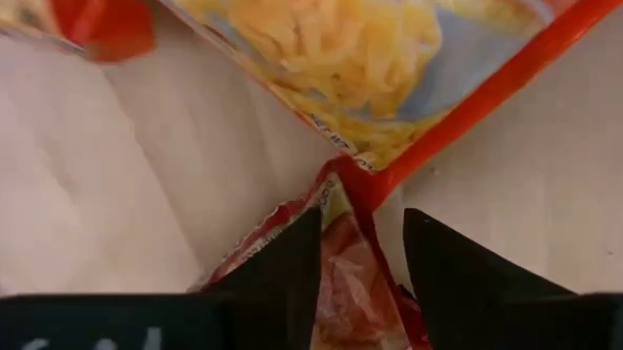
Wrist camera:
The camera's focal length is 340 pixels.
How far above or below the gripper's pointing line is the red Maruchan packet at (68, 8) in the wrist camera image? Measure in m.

Up: 0.061 m.

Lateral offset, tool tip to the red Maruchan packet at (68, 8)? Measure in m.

Left: 0.064 m.

